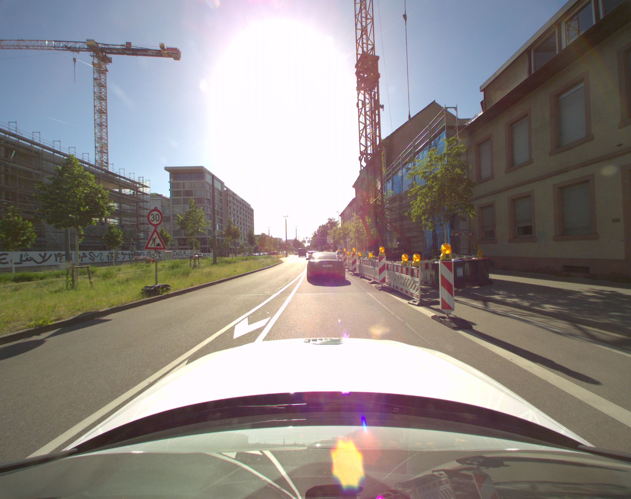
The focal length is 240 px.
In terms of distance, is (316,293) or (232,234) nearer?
(316,293)

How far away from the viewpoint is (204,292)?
889 cm

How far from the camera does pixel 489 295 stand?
748 cm

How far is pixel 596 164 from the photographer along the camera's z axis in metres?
8.41

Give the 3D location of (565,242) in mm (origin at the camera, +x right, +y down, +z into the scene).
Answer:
(9889, -243, 9517)

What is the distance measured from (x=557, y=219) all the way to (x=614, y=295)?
4668 mm

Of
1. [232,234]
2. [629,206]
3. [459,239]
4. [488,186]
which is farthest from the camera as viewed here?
[232,234]

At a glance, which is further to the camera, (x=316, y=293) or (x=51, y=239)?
(x=51, y=239)

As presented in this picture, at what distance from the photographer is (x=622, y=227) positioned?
7.75m

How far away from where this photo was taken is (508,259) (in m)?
12.2

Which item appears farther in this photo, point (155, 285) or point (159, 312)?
point (155, 285)

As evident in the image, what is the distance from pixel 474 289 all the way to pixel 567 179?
601cm

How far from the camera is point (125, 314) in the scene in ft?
19.0

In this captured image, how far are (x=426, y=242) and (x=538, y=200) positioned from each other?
24.4ft

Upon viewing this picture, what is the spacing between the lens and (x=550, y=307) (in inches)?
229

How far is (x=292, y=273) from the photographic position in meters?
15.5

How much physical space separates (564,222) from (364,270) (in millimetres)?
8482

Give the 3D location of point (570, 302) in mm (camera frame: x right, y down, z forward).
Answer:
(6384, 1376, 6018)

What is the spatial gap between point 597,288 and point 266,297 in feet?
33.5

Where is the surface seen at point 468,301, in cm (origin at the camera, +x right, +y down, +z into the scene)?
(438, 154, 695)

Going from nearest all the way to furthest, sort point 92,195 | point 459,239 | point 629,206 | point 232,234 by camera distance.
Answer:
point 629,206, point 92,195, point 459,239, point 232,234

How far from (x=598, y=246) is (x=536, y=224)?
246 centimetres

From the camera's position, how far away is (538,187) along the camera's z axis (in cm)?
1056
